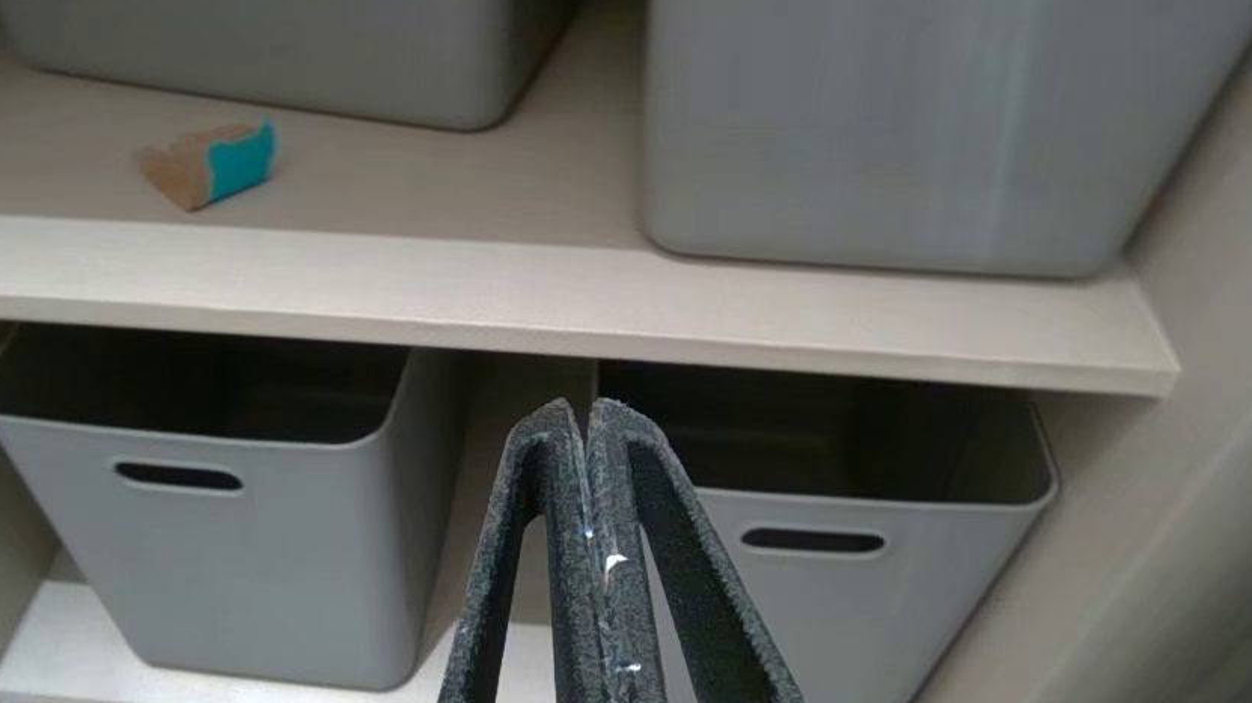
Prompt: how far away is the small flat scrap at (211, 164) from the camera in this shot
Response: ~50.3 centimeters.

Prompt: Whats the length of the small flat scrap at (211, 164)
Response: ~7.5 centimeters.

